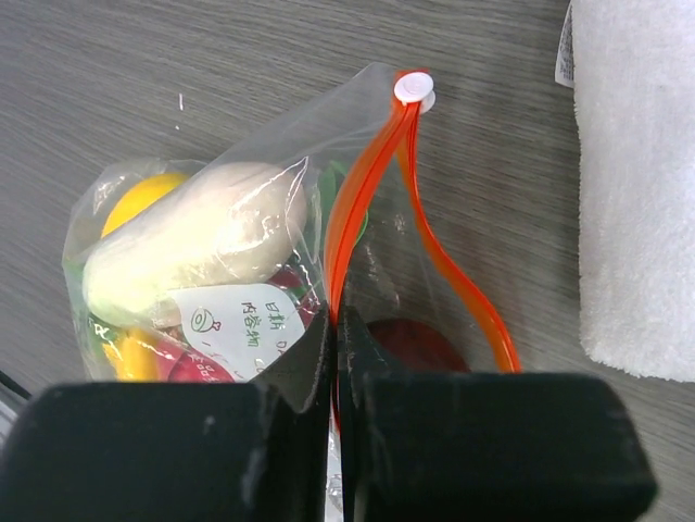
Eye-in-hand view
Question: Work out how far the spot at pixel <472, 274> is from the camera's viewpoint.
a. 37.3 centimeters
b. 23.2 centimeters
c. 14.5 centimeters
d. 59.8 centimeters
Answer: b.

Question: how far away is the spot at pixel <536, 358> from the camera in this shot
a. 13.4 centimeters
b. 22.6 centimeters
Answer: b.

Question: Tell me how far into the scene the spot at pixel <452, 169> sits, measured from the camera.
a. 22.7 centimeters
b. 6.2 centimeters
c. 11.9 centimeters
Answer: a.

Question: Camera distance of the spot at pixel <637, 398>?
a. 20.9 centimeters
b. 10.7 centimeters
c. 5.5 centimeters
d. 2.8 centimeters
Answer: a.

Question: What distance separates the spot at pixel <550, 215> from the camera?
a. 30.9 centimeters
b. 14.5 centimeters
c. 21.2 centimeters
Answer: c.

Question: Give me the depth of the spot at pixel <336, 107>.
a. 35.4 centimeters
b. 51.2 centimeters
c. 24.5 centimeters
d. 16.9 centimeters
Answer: c.

